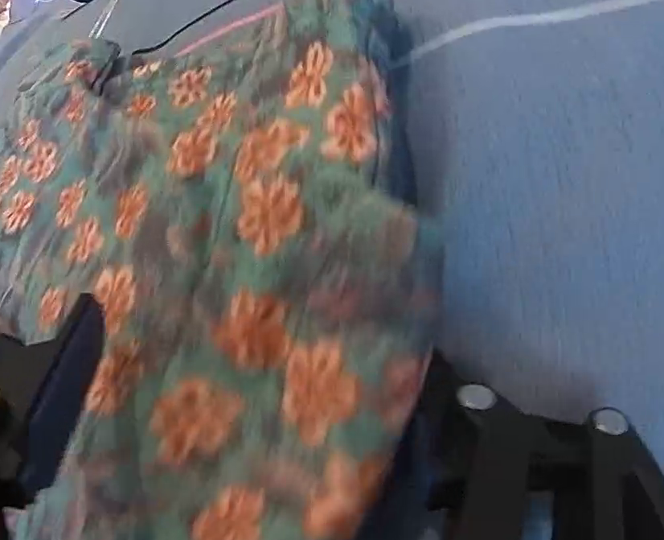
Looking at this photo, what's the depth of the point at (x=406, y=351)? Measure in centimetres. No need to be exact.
~9 cm.
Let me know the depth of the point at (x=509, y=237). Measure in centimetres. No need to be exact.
~11 cm.
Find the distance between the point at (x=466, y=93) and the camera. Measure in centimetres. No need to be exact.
~12 cm.
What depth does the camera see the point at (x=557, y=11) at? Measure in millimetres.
~117 mm.
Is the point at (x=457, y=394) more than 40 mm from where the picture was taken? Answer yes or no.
Yes.
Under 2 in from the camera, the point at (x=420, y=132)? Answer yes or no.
No.
